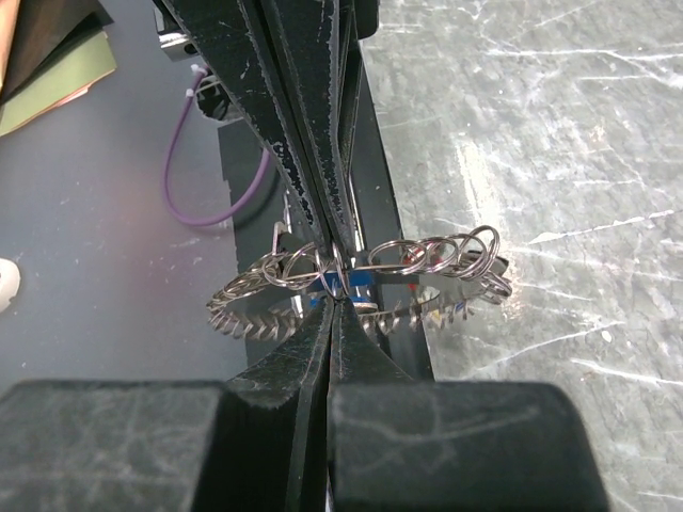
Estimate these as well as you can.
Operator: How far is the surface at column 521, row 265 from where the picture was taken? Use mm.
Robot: In camera coordinates, the surface at column 521, row 265 has a depth of 344 mm.
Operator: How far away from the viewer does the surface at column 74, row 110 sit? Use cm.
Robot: In this image, the depth of the surface at column 74, row 110 is roughly 50.0 cm.
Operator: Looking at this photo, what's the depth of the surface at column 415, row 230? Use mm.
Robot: In this image, the depth of the surface at column 415, row 230 is roughly 371 mm.
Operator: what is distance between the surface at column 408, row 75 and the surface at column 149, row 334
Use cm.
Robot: Straight-line distance, the surface at column 408, row 75 to the surface at column 149, row 334: 35.7 cm.
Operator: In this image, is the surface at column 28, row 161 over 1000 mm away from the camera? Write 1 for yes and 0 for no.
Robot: 0
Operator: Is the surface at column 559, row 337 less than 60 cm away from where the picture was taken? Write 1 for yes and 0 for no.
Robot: 1
